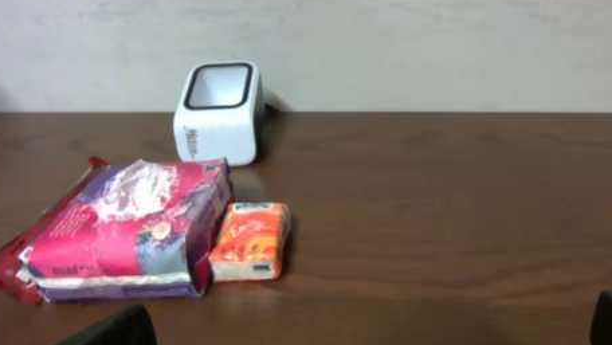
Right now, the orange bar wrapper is 26.3cm from the gripper tips.
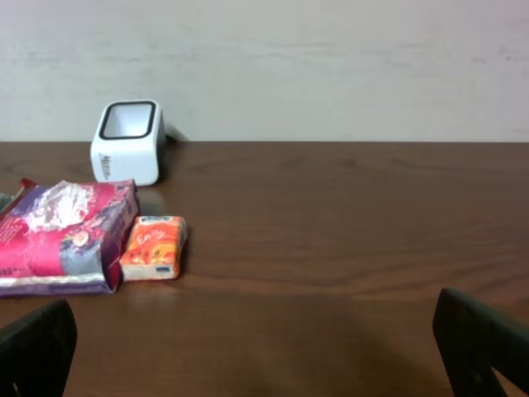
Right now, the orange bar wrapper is 26.3cm from the gripper tips.
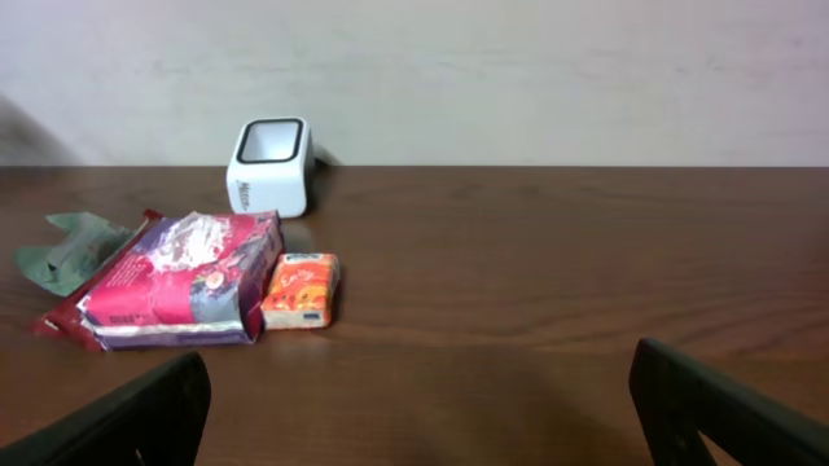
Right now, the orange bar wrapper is 26.2cm from the gripper tips.
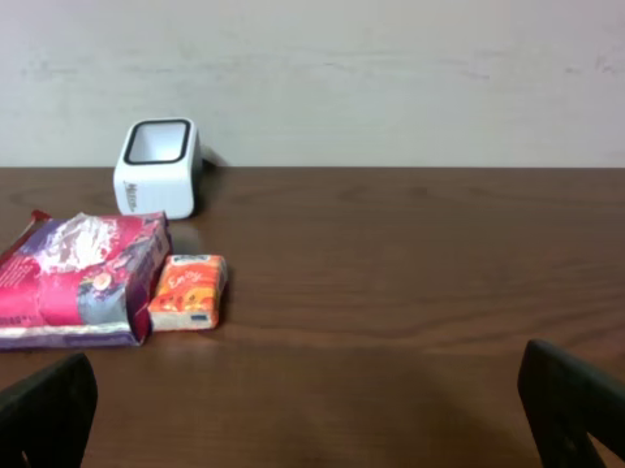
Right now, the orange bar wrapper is 26.3cm from the gripper tips.
